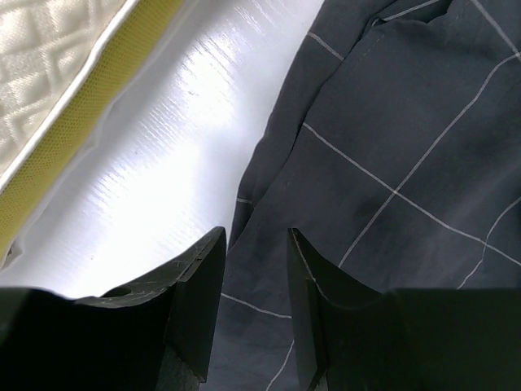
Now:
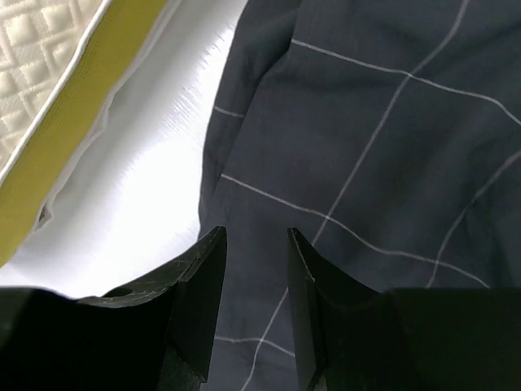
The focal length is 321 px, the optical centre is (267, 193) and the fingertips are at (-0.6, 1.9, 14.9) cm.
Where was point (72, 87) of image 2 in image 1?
[75, 104]
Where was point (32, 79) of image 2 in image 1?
[25, 97]
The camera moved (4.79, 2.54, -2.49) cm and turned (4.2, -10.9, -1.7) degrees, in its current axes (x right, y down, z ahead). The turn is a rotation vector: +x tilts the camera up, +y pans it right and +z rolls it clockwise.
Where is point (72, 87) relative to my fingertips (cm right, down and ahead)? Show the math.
Match in image 1: (75, 104)
Lens distortion: small
Corrected for the turn = (75, 104) rotated by (-4.2, 10.9, 1.7) degrees = (155, 131)
Disparity in x = 155 - 72 = 83 px
Pixels from centre = 155 - 267 = -112 px
Depth = (focal length · move right - pixels from centre · move ahead) / disparity = (321 · 4.79 - (-112) · (-2.49)) / 83 = (1537.59 - 278.88) / 83 = 1258.71 / 83 = 15.2 cm
Right of the camera ≈ -9.4 cm
Down from the camera ≈ -5.1 cm
From the fingertips = (right, down, depth) - fingertips = (-9.4, -5.1, 15.2) - (-0.6, 1.9, 14.9) = (-8.8, -7.0, 0.3) cm
Is that point where the fingertips would close? no
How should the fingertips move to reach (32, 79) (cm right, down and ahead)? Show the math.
Match in image 1: (25, 97)
Lens distortion: small
Corrected for the turn = (25, 97) rotated by (-4.2, 10.9, 1.7) degrees = (115, 126)
Disparity in x = 115 - 32 = 83 px
Pixels from centre = 115 - 267 = -152 px
Depth = (focal length · move right - pixels from centre · move ahead) / disparity = (321 · 4.79 - (-152) · (-2.49)) / 83 = (1537.59 - 378.48) / 83 = 1159.11 / 83 = 14.0 cm
Right of the camera ≈ -10.4 cm
Down from the camera ≈ -5.0 cm
From the fingertips = (right, down, depth) - fingertips = (-10.4, -5.0, 14.0) - (-0.6, 1.9, 14.9) = (-9.8, -6.9, -0.9) cm
Is that point where the fingertips would close? no
